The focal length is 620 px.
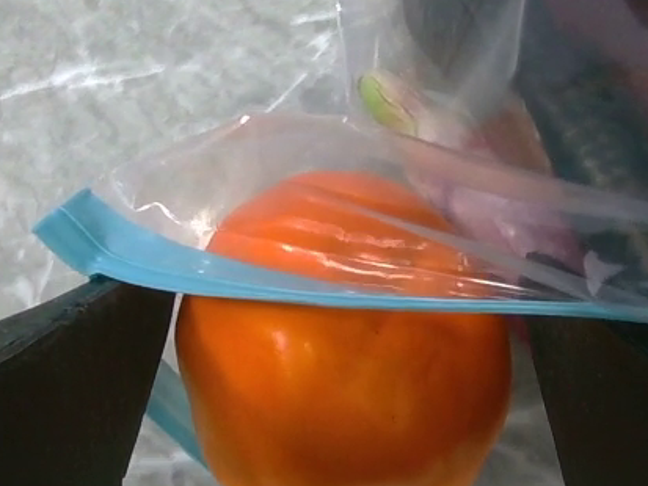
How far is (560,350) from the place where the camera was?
0.121m

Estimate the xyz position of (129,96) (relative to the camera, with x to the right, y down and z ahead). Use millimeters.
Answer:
(-68, -52, 218)

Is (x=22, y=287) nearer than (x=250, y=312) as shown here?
No

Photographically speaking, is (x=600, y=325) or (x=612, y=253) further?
(x=612, y=253)

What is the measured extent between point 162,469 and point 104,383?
0.309ft

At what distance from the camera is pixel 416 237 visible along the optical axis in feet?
0.450

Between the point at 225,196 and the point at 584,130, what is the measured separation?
0.115 m

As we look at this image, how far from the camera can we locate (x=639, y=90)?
0.177 m

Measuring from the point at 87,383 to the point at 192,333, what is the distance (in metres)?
0.028

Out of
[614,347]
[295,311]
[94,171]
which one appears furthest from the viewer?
[94,171]

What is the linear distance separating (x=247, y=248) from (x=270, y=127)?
0.079 m

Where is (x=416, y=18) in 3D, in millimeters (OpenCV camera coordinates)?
(31, -74, 197)

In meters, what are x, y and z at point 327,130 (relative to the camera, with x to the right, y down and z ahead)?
(0.001, -0.037, 0.200)

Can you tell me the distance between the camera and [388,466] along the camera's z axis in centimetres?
12.3

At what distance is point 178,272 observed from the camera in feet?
0.429

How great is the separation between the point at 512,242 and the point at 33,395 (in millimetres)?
135

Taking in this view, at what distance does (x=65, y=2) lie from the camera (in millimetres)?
228

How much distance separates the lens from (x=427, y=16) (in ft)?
0.644

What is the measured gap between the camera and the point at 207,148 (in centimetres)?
20.9

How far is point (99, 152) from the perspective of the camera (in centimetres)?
21.8

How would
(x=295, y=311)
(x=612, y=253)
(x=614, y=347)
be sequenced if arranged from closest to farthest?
(x=614, y=347) → (x=295, y=311) → (x=612, y=253)

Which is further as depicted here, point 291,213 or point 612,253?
point 612,253

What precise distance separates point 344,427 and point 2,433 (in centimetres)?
5.9
